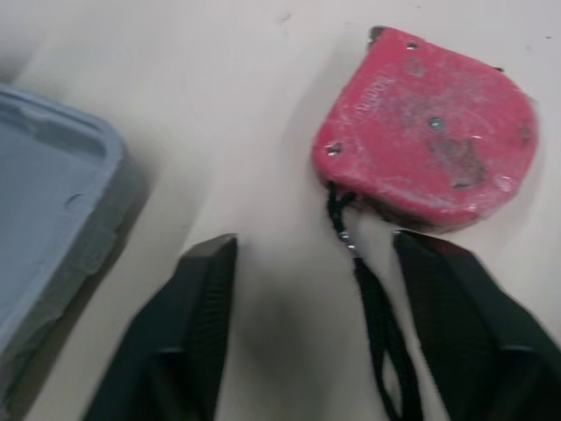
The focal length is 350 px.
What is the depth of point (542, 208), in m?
0.102
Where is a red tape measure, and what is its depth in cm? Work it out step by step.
Location: (429, 132)
Opposite edges: (340, 93), (525, 176)
Size in pixels = sqrt((525 - 340)^2 + (176 - 93)^2) = 203 px
Real size ≈ 5.5 cm
Distance = focal length * real size / size in pixels = 350 * 5.5 / 203 = 9.5 cm
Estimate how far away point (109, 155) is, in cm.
9.6
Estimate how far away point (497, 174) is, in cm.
9.2
